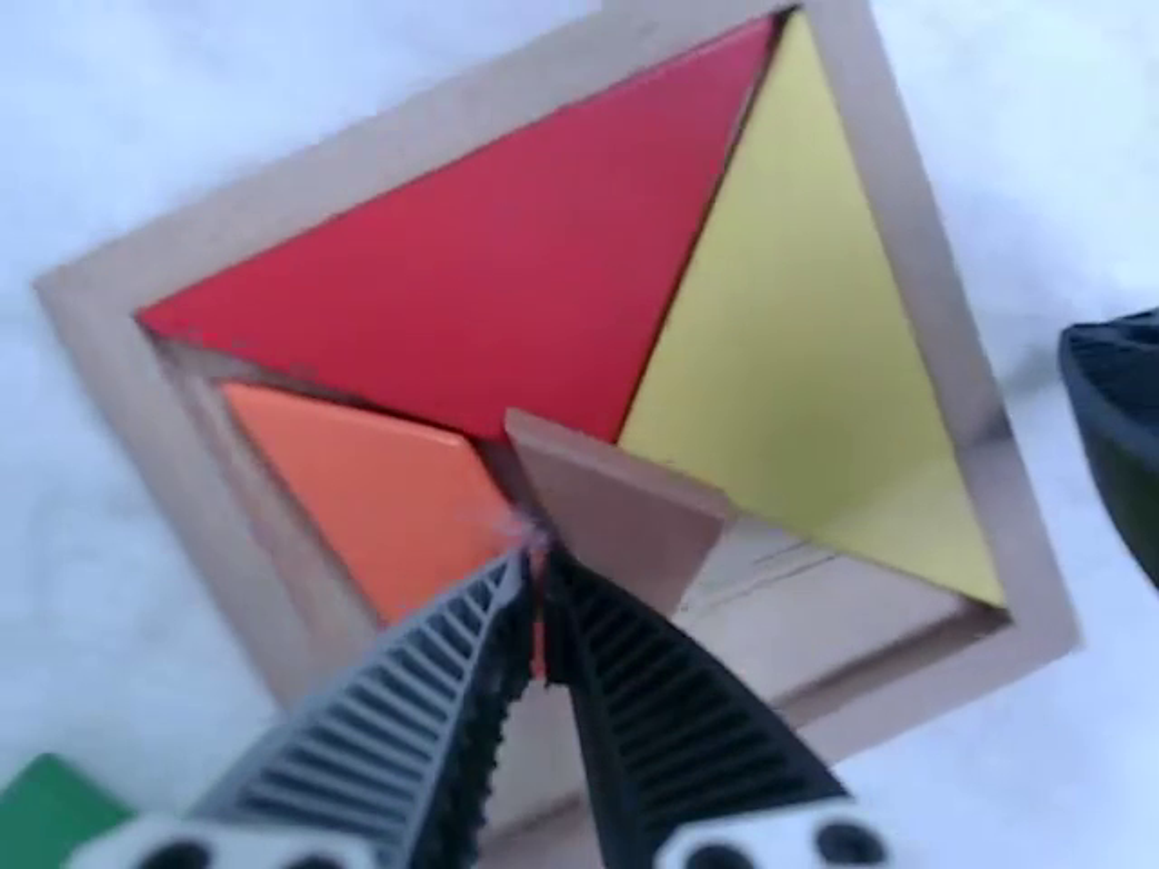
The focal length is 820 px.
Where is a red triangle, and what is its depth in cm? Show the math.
Position in the image: (488, 272)
Endpoints: (455, 159), (586, 431)
Span in the image = √((586 − 455)² + (431 − 159)²) = 302 px
Physical span ≈ 4.2 cm
Distance from the camera = focal length × physical span / span in the image = 820 × 4.2 / 302 = 11.4 cm
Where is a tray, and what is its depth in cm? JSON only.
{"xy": [93, 308], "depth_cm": 11.3}
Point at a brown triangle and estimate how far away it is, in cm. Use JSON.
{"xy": [616, 516], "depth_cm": 12.2}
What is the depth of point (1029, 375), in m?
0.132
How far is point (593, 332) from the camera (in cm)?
11.7
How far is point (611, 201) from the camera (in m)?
0.114
